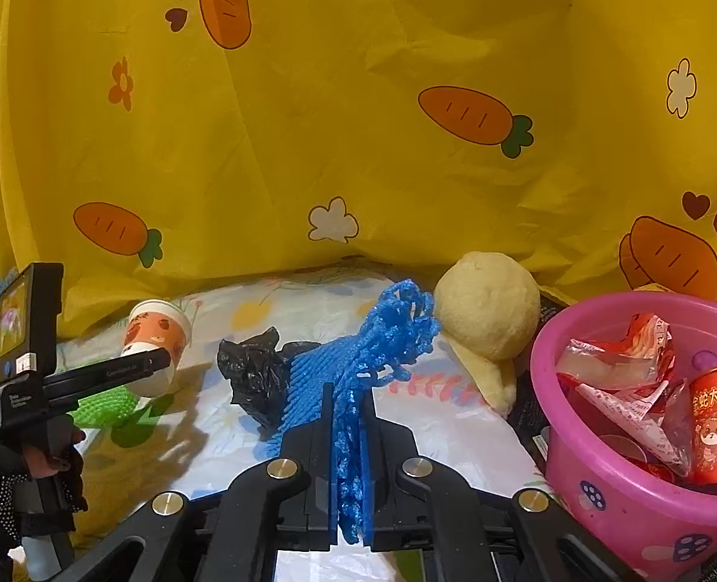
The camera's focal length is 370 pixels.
Input: Estimate the real-world distance between point 254,9 and point 286,352.
Output: 40.3 centimetres
Input: Estimate depth: point 155,48.
Output: 33.1 centimetres
Input: I want to know how far point 430,526 is from the camera.
Output: 6.0 centimetres
Input: Which is closest to the camera between point 599,194 and point 286,352?
Output: Point 286,352
Input: What distance separates point 205,181 from the camera?
Output: 42.4 centimetres
Input: When you look at this picture and think about how far things are from the camera, which would you say is nearer, point 254,9 or point 471,512?
Output: Point 471,512
Input: Point 205,181 and point 599,194: distance?
Output: 54.2 centimetres
